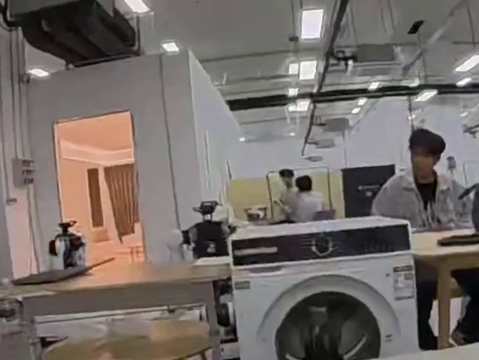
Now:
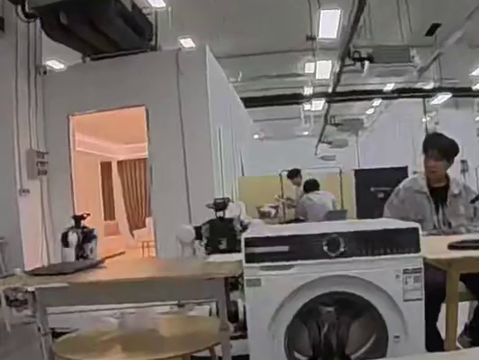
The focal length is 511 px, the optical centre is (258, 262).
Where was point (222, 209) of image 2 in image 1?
[210, 213]
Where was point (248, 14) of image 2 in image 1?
[231, 17]
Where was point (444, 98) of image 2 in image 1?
[429, 95]
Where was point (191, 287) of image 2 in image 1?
[180, 291]
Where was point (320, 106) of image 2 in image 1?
[305, 107]
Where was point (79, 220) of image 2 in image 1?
[66, 228]
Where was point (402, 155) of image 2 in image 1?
[389, 153]
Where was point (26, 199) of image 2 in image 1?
[13, 208]
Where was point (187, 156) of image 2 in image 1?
[174, 161]
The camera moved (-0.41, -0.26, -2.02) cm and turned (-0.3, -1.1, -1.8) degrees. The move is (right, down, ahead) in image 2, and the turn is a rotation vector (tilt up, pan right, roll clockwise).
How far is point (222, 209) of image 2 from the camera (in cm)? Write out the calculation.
In image 1: (210, 213)
Lens distortion: small
Without the rotation = (210, 213) rotated by (0.3, 1.1, 1.8) degrees = (221, 209)
Shift in x = 221 - 222 = -1 px, too small to triangulate
Depth ≈ 316.8 cm
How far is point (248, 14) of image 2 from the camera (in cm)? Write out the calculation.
In image 1: (231, 17)
Lens distortion: too large to triangulate
Depth ≈ 892.5 cm
